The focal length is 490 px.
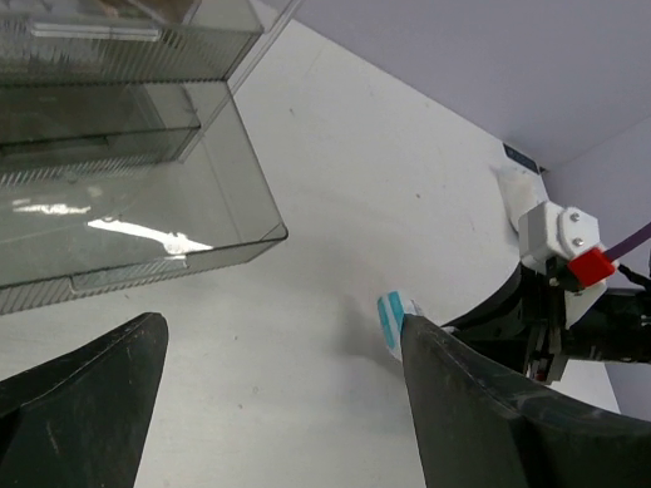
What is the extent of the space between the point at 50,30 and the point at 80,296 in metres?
0.169

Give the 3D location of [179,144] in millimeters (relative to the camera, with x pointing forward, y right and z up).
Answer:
(428, -127, 86)

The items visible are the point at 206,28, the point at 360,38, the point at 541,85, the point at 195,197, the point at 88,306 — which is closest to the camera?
the point at 206,28

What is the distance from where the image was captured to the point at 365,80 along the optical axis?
713 mm

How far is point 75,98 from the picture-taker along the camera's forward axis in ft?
1.140

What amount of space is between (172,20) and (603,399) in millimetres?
775

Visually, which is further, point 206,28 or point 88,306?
point 88,306

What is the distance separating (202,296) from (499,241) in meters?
0.510

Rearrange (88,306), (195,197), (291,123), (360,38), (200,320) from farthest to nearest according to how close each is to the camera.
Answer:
(360,38), (291,123), (195,197), (200,320), (88,306)

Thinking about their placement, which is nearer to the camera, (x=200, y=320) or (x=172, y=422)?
(x=172, y=422)

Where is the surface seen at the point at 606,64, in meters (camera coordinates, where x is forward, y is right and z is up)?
(0.790, 0.431, 0.275)

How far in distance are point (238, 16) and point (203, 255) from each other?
0.163 m

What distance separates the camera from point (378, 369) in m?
0.489

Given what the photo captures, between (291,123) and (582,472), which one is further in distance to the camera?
(291,123)

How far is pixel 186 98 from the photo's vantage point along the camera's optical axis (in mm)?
395

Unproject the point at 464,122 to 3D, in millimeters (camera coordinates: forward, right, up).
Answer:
(858, 235, 205)

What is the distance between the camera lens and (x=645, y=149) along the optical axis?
90.1 centimetres

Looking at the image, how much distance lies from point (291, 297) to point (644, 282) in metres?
0.279

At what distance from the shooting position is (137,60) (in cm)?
29.7

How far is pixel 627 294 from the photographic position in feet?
1.192

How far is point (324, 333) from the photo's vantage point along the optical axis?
466mm

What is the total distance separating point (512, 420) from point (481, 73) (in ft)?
2.604

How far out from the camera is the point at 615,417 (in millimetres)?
76
